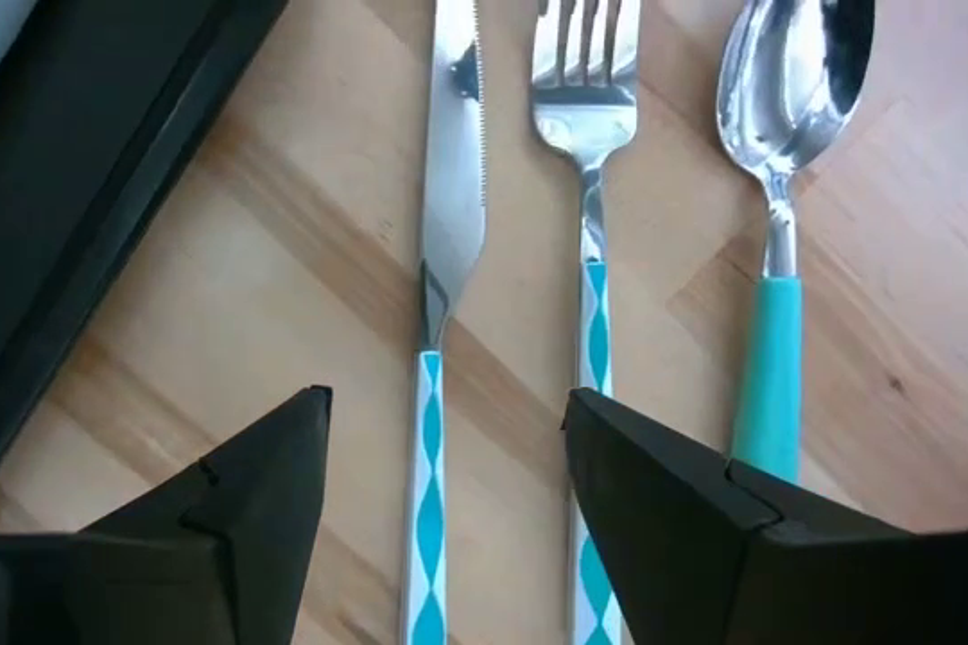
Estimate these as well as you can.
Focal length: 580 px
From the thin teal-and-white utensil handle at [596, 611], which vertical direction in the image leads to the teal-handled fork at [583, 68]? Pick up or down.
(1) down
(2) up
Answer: (2) up
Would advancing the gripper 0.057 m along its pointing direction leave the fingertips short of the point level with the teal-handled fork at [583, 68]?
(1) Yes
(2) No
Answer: (1) Yes
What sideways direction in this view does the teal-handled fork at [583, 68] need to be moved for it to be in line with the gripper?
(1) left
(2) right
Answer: (1) left
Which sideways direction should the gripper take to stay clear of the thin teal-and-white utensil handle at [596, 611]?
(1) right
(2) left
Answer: (2) left
